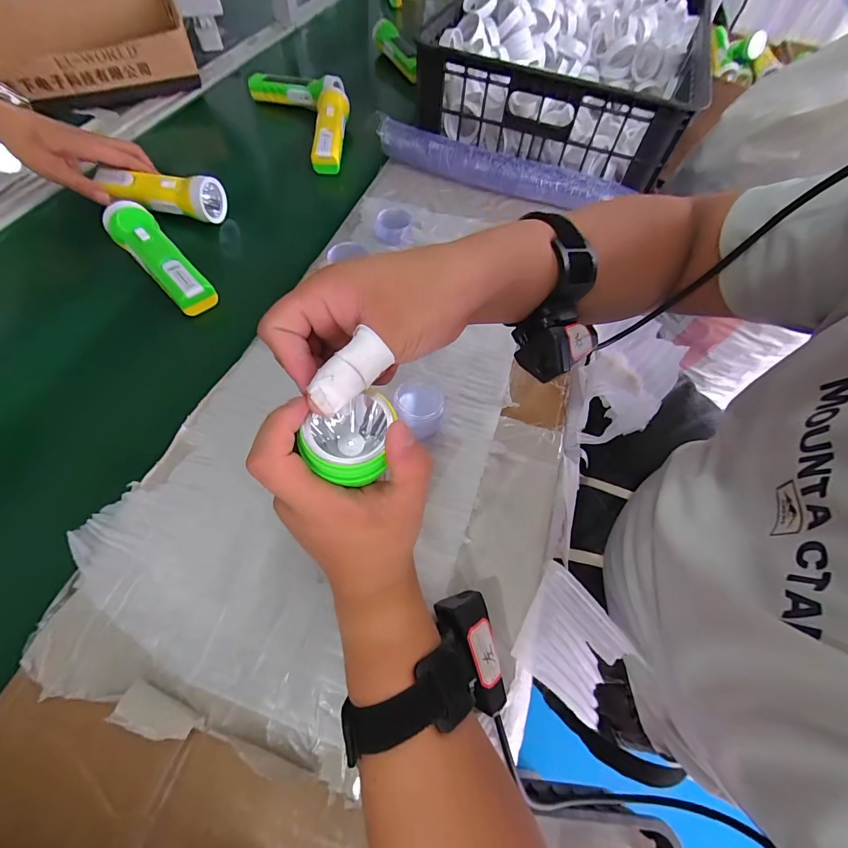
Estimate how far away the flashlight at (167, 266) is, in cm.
45.1
